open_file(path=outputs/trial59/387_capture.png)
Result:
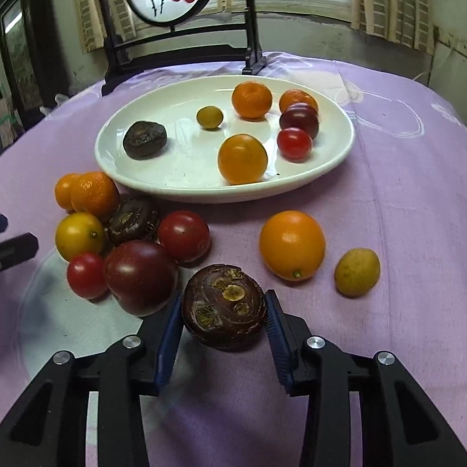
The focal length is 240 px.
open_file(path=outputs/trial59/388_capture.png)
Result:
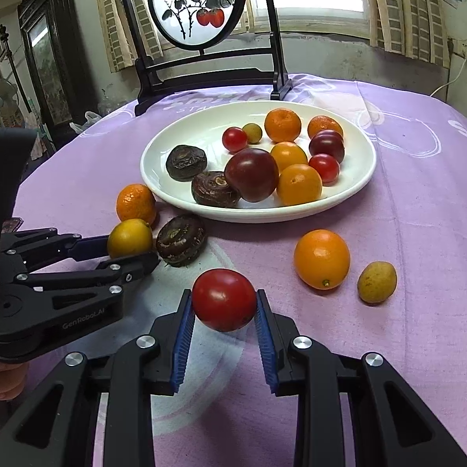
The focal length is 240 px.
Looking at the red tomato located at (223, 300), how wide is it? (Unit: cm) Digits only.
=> 3.0
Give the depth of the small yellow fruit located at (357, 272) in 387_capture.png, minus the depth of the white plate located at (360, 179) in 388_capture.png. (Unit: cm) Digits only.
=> -5.7
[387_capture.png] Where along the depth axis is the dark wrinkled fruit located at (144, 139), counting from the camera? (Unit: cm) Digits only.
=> 20.1
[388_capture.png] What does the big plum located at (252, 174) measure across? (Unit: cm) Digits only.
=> 4.1
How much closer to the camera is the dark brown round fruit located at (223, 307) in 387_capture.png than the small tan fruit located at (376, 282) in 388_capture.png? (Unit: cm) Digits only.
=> 2.2
